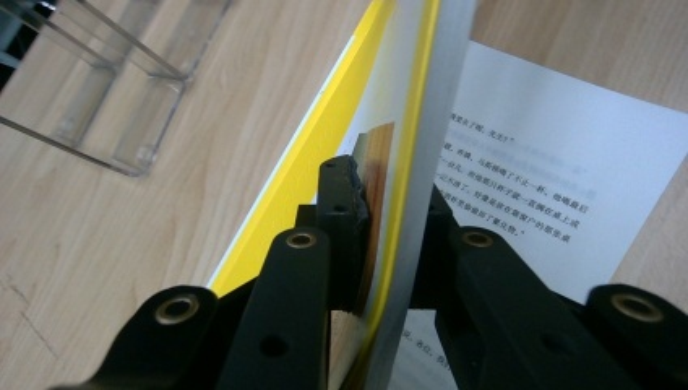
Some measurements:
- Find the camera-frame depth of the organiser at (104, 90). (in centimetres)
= 30.9
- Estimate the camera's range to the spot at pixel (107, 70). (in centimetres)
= 31.5
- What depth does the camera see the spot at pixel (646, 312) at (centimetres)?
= 5.7
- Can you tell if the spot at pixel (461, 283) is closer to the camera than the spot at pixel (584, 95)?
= yes
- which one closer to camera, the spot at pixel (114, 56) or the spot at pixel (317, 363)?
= spot at pixel (317, 363)
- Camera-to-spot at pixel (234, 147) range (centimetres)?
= 22.9
